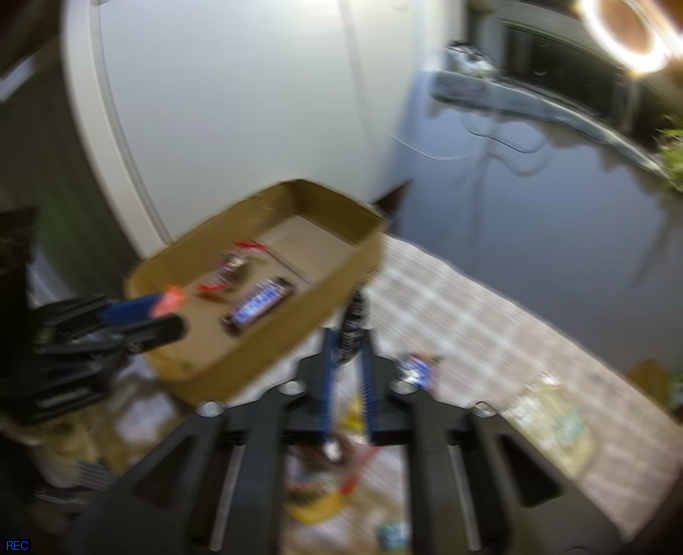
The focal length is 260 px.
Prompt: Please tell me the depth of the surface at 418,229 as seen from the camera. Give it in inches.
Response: 31.5 inches.

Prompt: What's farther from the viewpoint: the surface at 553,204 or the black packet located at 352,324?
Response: The surface at 553,204 is deeper.

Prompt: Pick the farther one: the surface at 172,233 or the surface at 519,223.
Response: The surface at 519,223 is more distant.

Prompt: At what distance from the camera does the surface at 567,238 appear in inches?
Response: It's about 17.7 inches away.

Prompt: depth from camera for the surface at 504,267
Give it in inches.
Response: Its depth is about 24.8 inches.

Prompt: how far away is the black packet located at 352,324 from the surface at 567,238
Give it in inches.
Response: The distance is about 24.7 inches.

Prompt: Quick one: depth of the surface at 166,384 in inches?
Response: The camera is 5.9 inches from the surface at 166,384.

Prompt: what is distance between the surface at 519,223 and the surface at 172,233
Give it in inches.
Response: About 27.8 inches apart.

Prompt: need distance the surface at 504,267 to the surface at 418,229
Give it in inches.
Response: Around 11.6 inches.

